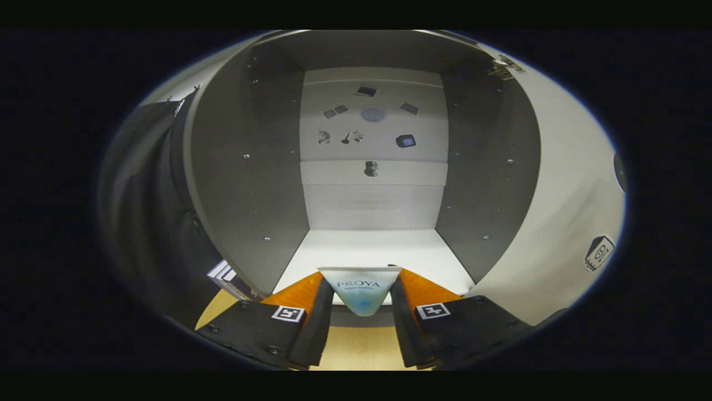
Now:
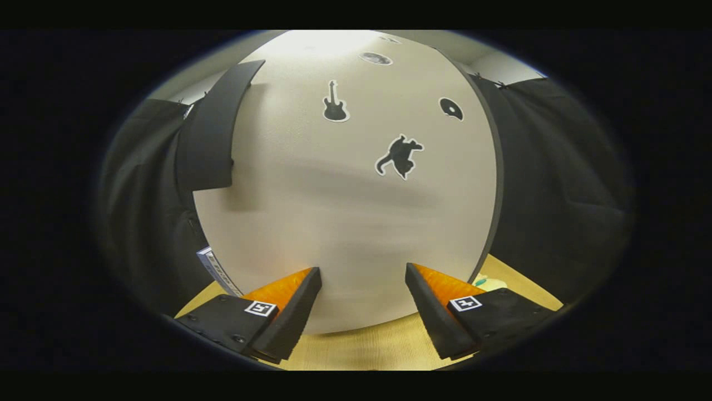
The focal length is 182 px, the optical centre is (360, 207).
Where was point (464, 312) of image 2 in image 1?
on the gripper
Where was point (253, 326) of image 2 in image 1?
on the gripper
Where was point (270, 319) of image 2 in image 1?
on the gripper
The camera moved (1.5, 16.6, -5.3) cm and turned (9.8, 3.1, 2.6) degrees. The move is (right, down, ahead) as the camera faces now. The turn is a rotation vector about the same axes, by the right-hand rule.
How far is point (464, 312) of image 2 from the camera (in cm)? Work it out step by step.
In image 1: it moves with the camera, so can't triangulate
Depth ≈ 6.6 cm
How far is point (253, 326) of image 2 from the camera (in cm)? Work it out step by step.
In image 1: it moves with the camera, so can't triangulate
Depth ≈ 5.5 cm
